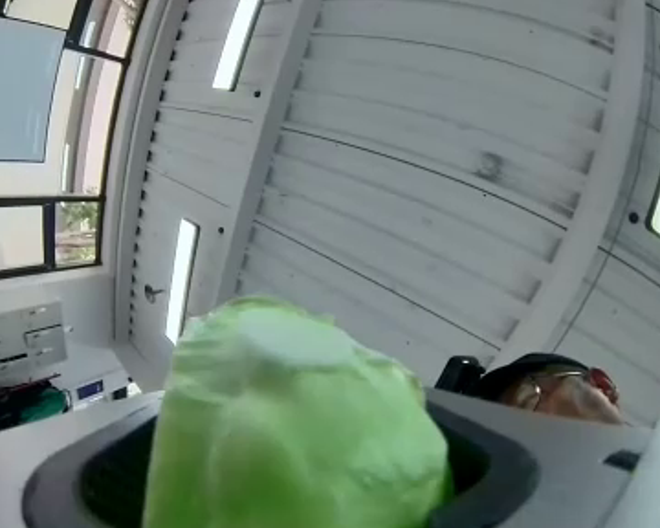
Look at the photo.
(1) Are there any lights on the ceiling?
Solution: Yes, there are.
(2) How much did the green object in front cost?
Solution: I can't tell its price from the photo.
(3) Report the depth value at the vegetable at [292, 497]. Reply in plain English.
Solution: Somewhere near 0.05 m.
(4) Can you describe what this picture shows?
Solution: A pale green object that looks like a cabbage or lettuce sits close to the camera by a dark-rimmed opening, beneath a white beamed ceiling with strip lights, with windows on the left and part of a person's head wearing glasses on the right.
